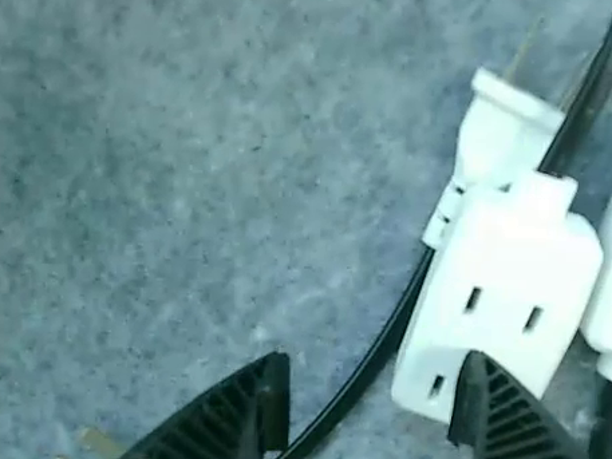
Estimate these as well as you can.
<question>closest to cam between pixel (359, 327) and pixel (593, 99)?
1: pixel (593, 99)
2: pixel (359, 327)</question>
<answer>1</answer>
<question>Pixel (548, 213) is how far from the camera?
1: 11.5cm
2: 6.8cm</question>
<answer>1</answer>
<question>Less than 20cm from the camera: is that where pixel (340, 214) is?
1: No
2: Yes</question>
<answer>2</answer>
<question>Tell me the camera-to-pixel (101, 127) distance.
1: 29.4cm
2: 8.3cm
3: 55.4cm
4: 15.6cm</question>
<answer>4</answer>
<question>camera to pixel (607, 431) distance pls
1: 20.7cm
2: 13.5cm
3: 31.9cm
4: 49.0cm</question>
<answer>2</answer>
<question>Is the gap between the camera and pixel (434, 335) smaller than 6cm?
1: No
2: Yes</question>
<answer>1</answer>
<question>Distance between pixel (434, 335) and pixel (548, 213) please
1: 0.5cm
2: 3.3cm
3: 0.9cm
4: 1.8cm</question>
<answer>2</answer>
